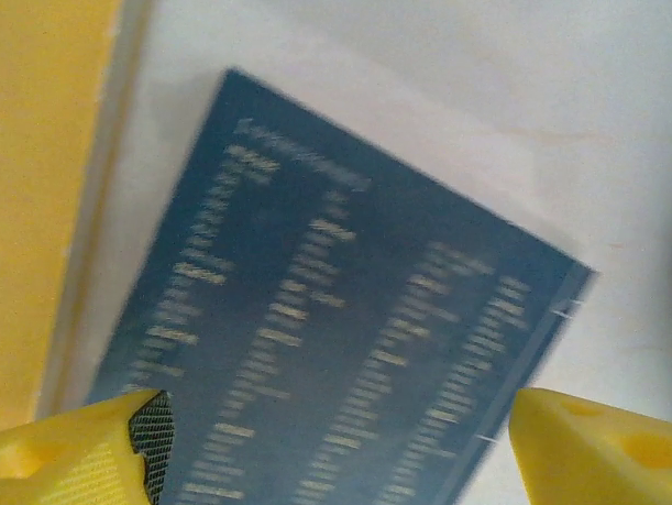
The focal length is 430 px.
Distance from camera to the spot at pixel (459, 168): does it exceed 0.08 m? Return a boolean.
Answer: True
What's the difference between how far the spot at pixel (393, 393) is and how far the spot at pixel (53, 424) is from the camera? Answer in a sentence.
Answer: From the camera, the spot at pixel (393, 393) is more distant than the spot at pixel (53, 424) by 0.065 m.
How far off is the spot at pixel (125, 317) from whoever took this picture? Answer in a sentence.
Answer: The camera depth at the spot at pixel (125, 317) is 0.111 m.
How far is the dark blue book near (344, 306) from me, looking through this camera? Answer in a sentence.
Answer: The dark blue book near (344, 306) sits 0.126 m from the camera.
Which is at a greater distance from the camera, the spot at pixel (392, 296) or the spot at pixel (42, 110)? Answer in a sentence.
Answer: Comparing the spot at pixel (392, 296) with the spot at pixel (42, 110), the object at greater depth is the spot at pixel (392, 296).
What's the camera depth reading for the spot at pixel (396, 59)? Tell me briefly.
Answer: The spot at pixel (396, 59) sits 0.113 m from the camera.
